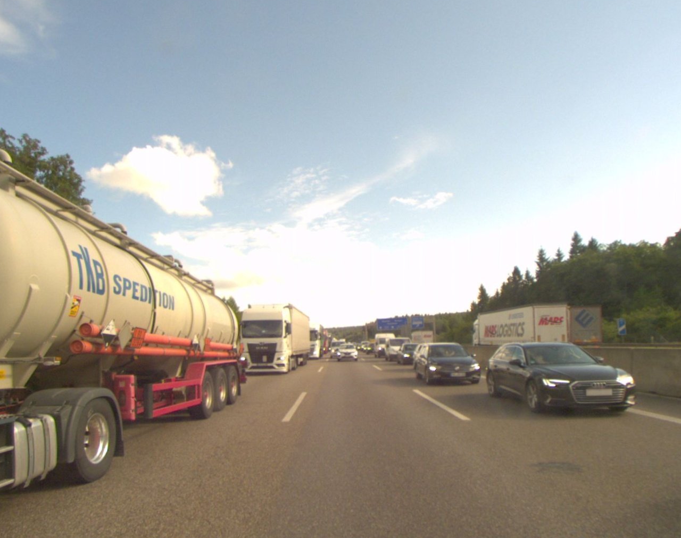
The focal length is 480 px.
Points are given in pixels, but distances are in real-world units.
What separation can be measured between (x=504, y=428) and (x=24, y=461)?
771cm

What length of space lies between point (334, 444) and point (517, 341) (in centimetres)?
3471

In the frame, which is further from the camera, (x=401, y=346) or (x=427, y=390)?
(x=401, y=346)

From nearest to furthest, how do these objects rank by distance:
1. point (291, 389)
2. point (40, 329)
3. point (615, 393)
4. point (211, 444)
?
1. point (40, 329)
2. point (211, 444)
3. point (615, 393)
4. point (291, 389)

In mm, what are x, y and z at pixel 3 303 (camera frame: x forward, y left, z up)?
(4500, 3176, -341)

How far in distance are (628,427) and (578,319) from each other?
89.8 feet

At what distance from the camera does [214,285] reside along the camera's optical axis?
1424 cm

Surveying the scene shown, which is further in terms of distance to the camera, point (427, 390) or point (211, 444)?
point (427, 390)

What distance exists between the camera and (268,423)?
9.97 meters

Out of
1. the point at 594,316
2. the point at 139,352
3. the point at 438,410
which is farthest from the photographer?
the point at 594,316

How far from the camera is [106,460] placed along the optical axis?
565 centimetres

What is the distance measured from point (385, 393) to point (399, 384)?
3067 mm

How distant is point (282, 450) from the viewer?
7413 millimetres

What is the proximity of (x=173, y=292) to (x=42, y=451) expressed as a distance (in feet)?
16.7

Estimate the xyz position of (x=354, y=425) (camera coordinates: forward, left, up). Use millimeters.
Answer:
(9558, -280, -3223)

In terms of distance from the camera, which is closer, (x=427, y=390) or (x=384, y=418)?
(x=384, y=418)

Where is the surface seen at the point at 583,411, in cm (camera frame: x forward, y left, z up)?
(900, -462, -274)

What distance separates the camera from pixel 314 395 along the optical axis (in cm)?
1530

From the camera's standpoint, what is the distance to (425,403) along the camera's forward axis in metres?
12.5

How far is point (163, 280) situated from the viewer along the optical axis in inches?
365

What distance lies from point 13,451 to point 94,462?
1631mm

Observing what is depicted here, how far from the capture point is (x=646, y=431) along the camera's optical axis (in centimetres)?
821

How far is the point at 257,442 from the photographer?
806 centimetres
